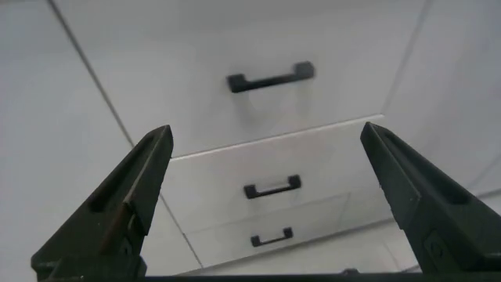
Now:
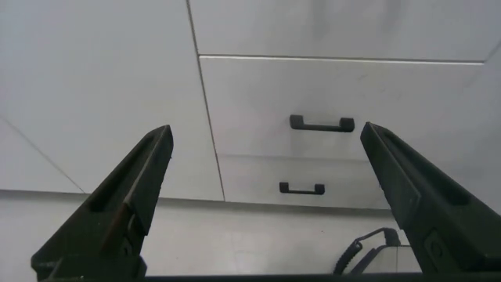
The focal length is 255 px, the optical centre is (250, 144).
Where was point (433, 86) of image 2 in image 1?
[348, 139]
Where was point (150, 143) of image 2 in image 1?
on the gripper
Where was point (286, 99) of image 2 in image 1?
[235, 177]
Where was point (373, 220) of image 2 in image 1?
[341, 242]
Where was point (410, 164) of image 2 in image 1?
on the gripper
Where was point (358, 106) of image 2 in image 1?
[296, 165]
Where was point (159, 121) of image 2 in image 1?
hidden
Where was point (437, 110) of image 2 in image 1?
[358, 152]
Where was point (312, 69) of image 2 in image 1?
[250, 151]
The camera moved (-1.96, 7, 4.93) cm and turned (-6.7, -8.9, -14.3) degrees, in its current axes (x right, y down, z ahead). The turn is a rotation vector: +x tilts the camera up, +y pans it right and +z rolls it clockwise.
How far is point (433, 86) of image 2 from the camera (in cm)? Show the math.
In image 1: (348, 139)
Lens distortion: small
With the camera's turn undone = (348, 139) rotated by (6.7, 8.9, 14.3) degrees = (399, 139)
Shift in y = 139 − 86 = 53 px
Pixels from centre = 139 − 144 = -5 px
Depth = (focal length × move down − pixels from centre × move ahead) / shift = (255 × 7 − (-5) × 4.93) / 53 = (1785 − (-24.65)) / 53 = 1809.65 / 53 = 34.1 cm
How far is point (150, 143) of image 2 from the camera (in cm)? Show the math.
In image 1: it moves with the camera, so can't triangulate
Depth by eye ≈ 11.0 cm
